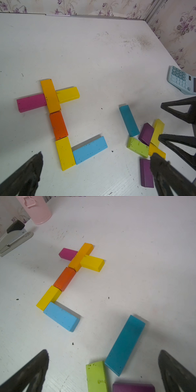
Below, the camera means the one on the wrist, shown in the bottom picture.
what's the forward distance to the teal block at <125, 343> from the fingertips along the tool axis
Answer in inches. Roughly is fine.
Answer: 3 inches
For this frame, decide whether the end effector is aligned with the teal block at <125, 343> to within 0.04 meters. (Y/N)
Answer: N
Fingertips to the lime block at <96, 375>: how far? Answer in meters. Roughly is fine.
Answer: 0.11 meters
